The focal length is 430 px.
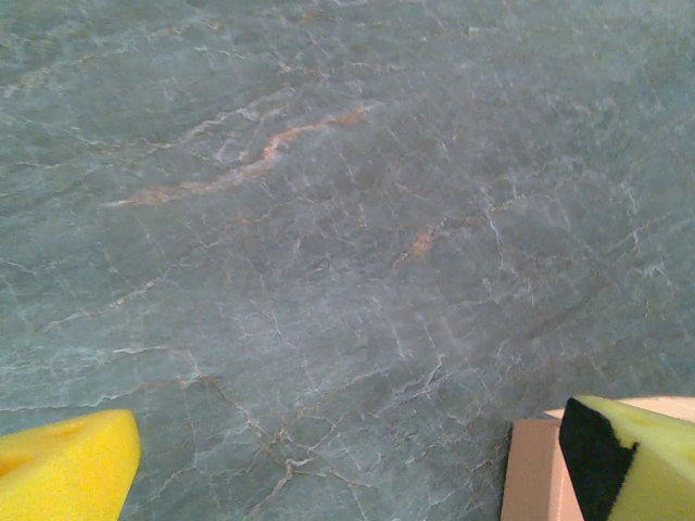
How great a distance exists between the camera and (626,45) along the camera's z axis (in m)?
0.42

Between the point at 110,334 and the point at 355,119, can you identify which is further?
the point at 355,119

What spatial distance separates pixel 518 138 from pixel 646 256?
0.14 m

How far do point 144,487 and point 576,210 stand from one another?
0.34m

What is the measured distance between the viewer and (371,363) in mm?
246

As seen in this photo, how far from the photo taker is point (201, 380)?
216 millimetres

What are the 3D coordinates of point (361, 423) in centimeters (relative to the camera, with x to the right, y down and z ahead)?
(1.0, 8.9, 23.3)

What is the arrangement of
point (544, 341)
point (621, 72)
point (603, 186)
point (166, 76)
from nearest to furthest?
point (166, 76) < point (544, 341) < point (603, 186) < point (621, 72)

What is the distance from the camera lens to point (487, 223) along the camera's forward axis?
0.990ft

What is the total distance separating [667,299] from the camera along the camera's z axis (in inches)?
13.10

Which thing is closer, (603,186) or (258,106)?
(258,106)

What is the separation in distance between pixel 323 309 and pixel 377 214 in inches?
2.91

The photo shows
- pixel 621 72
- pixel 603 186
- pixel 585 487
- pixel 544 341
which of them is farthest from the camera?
pixel 621 72

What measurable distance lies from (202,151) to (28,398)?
0.15 m

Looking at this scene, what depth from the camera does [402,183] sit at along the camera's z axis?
29.0 cm

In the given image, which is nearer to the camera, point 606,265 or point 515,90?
point 606,265

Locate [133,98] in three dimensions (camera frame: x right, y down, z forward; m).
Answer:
(-0.124, -0.097, 0.251)

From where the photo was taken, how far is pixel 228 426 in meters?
0.21

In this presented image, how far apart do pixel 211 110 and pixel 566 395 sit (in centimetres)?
29.2

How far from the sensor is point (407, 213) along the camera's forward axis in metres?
0.28

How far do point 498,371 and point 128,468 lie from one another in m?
0.23

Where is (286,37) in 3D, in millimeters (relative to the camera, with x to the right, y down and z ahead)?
(-39, -157, 298)

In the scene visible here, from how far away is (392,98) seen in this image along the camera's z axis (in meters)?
0.31
